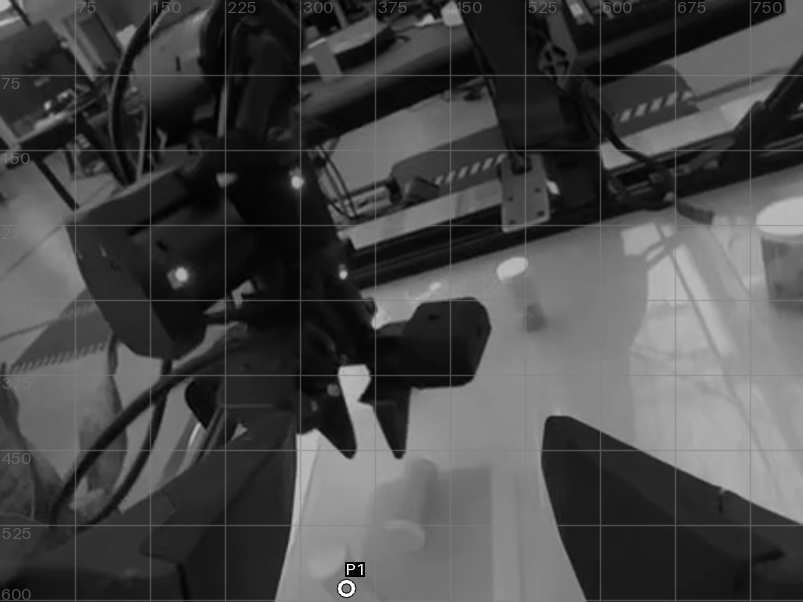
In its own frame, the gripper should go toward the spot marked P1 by 23 millimetres left and 199 millimetres down.
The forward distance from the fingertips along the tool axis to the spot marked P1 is 178 millimetres.
